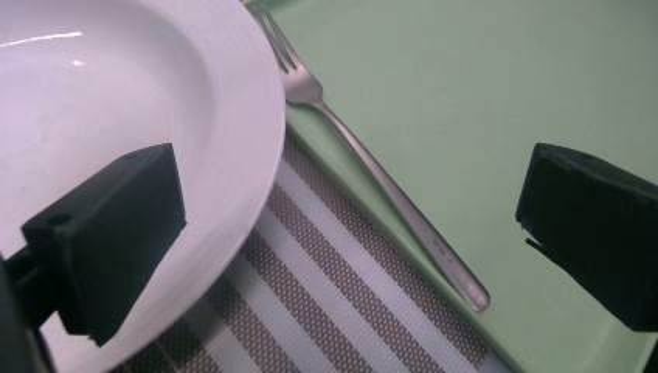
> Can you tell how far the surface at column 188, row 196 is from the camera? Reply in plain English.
The camera is 135 millimeters from the surface at column 188, row 196.
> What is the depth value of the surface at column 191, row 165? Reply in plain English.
That's 150 millimeters.
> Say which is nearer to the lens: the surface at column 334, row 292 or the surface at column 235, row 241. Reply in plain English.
The surface at column 235, row 241 is in front.
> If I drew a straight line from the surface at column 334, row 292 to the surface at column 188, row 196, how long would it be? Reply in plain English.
About 76 millimeters, straight-line.
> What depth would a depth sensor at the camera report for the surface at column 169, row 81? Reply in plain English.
Looks like 170 millimeters.
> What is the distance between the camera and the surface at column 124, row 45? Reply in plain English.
The surface at column 124, row 45 sits about 173 millimeters away.
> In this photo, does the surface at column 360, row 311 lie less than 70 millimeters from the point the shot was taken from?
no
